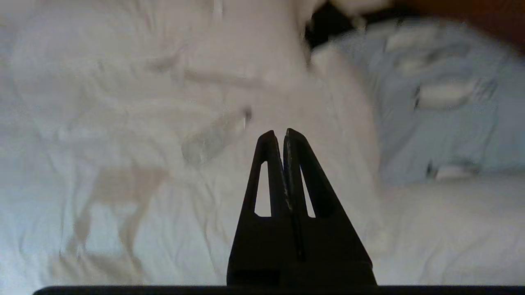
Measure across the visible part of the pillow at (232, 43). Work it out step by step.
Physical span ≈ 35.9 cm
Edge pixels: (192, 43), (301, 43)
Span in the image = 301 - 192 = 109 px
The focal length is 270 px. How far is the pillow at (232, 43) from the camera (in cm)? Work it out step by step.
Depth = focal length · physical span / span in the image = 270 · 35.9 / 109 = 88.9 cm
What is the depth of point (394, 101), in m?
0.494
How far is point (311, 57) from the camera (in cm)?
93.3
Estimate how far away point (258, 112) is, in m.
0.748
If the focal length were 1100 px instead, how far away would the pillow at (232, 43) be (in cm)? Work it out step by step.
Depth = focal length · physical span / span in the image = 1100 · 35.9 / 109 = 362.3 cm
